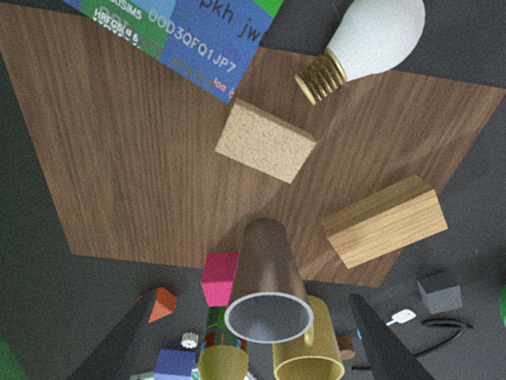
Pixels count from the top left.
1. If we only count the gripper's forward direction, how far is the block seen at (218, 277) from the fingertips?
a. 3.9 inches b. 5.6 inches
a.
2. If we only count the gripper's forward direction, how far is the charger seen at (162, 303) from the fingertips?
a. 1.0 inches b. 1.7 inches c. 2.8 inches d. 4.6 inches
d.
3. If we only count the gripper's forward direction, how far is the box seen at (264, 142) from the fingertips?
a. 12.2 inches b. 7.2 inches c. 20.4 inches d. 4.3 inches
d.
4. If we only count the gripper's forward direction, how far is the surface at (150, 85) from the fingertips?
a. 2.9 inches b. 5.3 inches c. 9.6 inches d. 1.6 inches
b.
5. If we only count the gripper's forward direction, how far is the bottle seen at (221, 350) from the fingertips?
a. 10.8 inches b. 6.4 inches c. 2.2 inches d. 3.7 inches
c.
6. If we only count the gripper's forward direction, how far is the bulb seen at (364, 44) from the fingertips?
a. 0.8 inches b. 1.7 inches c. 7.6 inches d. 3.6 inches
d.
